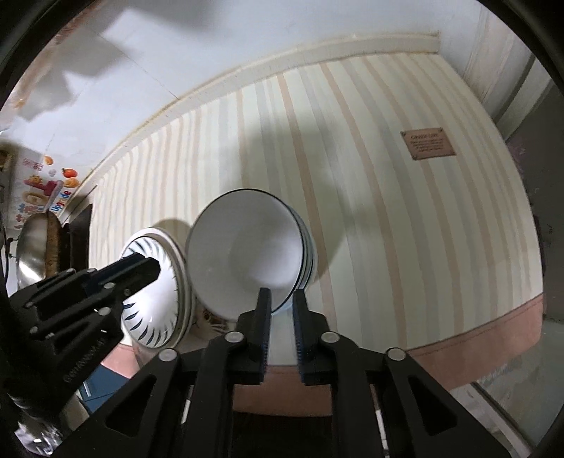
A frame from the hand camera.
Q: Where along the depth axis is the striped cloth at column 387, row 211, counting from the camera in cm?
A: The striped cloth at column 387, row 211 sits 23.0 cm from the camera.
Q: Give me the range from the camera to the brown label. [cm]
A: The brown label sits 22.0 cm from the camera.
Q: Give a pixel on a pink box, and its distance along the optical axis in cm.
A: I don't see the pink box anywhere in the frame.
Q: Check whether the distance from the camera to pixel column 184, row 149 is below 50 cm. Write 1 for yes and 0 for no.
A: 1
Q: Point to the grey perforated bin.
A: I can't see the grey perforated bin here.
